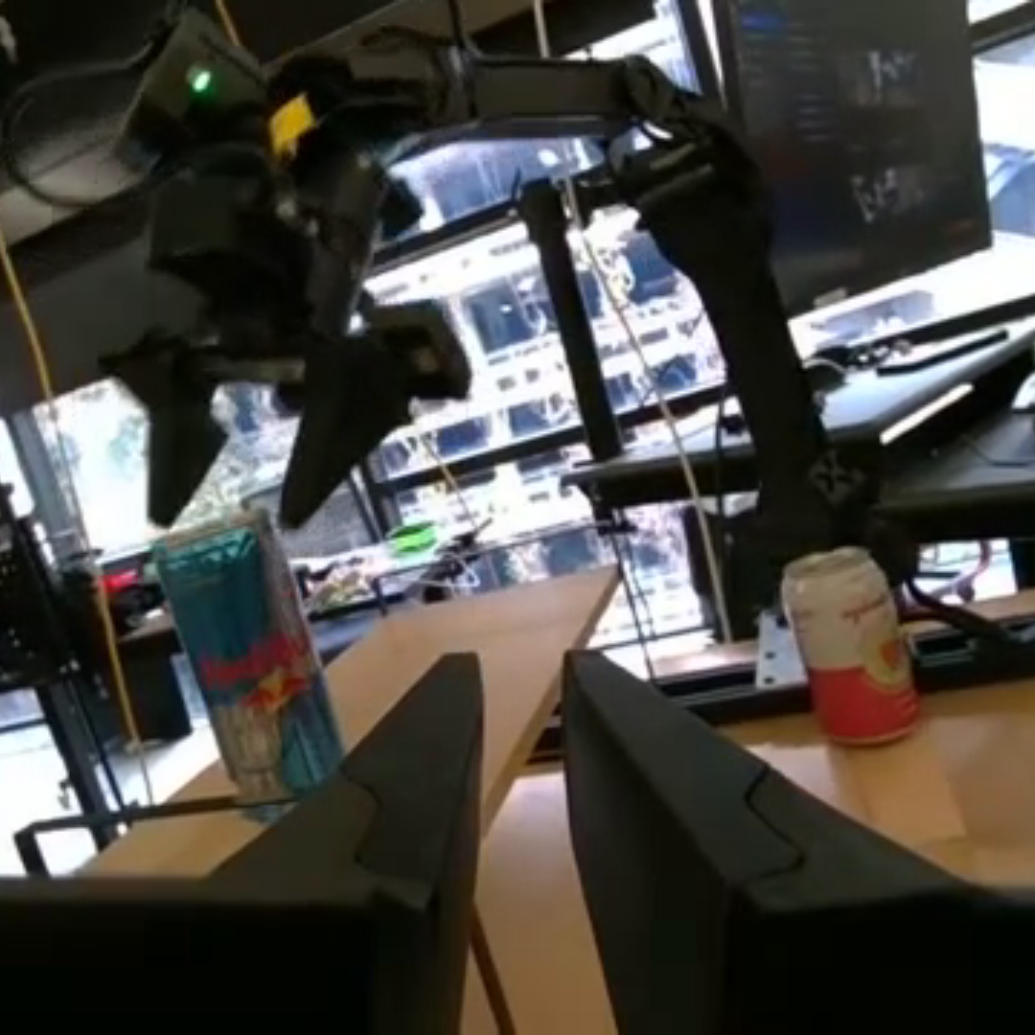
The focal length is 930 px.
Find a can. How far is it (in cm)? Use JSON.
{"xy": [838, 593], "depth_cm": 60.7}
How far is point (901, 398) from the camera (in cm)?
106.4
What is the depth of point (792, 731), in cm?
66.4
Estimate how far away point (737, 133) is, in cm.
58.2
